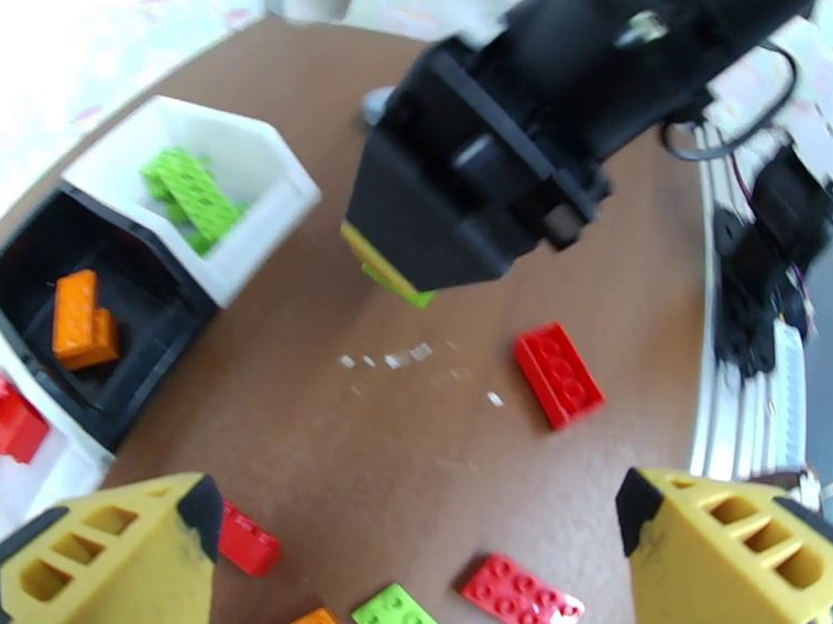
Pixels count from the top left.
Query: Should I tell a person facing the camera to turn to their right from the red lego at (x=568, y=393) to find the green lego at (x=391, y=613)?
Result: yes
Query: Which way, left or right in the camera's view, would the green lego at (x=391, y=613) move if kicked on the side turned toward the red lego at (x=568, y=393)?
Result: left
